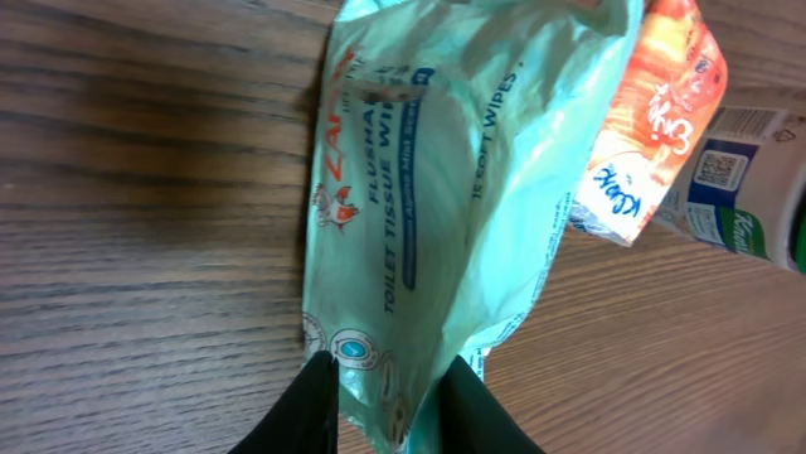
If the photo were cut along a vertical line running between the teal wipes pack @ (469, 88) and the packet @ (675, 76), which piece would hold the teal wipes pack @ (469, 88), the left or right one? left
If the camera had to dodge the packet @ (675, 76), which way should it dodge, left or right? left
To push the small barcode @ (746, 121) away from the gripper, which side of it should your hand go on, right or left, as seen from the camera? left
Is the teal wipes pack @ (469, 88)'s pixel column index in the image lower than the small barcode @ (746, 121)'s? yes
